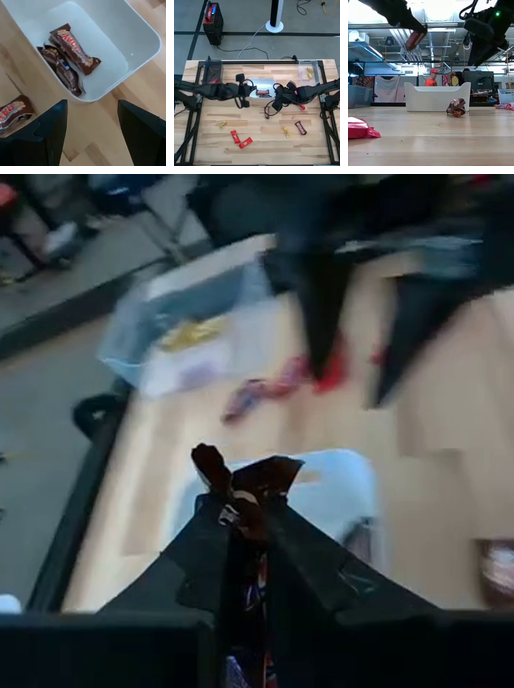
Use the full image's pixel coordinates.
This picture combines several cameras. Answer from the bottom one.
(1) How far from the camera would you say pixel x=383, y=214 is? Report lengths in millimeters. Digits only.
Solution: 210
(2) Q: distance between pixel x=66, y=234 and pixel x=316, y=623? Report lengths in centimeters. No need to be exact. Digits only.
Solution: 435
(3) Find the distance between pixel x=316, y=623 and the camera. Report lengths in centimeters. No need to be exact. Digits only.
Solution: 6
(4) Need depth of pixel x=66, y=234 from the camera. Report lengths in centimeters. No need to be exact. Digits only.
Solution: 373
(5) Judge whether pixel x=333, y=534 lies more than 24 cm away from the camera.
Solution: yep
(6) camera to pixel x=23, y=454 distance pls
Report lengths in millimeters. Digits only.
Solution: 2295
